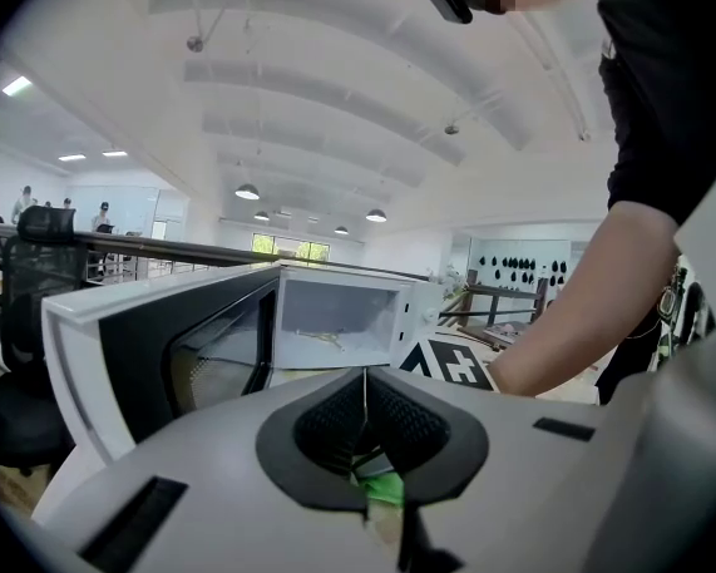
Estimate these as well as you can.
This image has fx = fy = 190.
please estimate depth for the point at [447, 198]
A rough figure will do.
3.8 m
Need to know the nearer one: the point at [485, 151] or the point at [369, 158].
the point at [485, 151]
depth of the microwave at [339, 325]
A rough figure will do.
0.6 m
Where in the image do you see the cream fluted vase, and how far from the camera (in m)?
cream fluted vase not found
